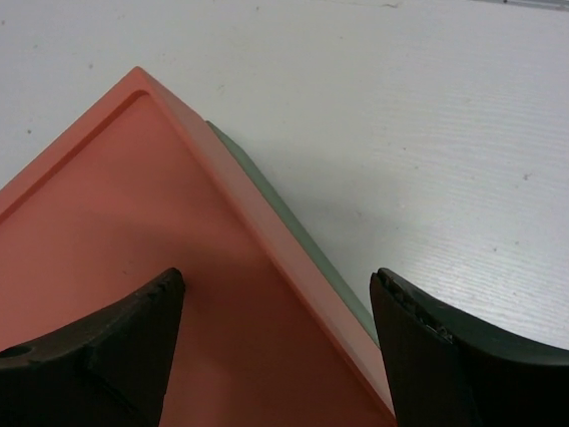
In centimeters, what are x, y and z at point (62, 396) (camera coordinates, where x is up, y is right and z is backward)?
(-3.1, -3.8, -6.6)

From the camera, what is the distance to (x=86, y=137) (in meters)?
0.154

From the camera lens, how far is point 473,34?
0.273 metres

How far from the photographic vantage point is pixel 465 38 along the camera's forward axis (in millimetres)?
274

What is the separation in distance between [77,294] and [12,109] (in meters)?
0.270

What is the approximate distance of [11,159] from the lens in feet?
1.100

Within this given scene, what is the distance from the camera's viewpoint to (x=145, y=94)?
5.98 inches

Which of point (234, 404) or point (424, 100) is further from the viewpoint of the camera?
point (424, 100)

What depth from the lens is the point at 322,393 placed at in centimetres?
13.5

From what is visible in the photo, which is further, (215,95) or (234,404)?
(215,95)

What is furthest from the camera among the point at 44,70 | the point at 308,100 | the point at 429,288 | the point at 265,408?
the point at 44,70

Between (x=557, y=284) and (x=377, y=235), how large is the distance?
4.64 inches

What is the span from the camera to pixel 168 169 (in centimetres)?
15.0

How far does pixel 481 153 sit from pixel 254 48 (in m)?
0.182

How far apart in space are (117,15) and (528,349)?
36.8 centimetres

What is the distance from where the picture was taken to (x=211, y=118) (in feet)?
0.998

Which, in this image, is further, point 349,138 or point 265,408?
point 349,138

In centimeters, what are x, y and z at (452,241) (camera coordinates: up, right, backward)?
(-1.9, 11.3, -26.6)

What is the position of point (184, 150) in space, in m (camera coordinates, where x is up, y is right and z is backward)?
(0.024, -0.038, -0.149)

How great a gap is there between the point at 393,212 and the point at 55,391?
24.0 cm

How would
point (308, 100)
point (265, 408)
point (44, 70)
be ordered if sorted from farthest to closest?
1. point (44, 70)
2. point (308, 100)
3. point (265, 408)

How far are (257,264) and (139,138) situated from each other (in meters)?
0.068

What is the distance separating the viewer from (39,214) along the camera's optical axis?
0.526ft
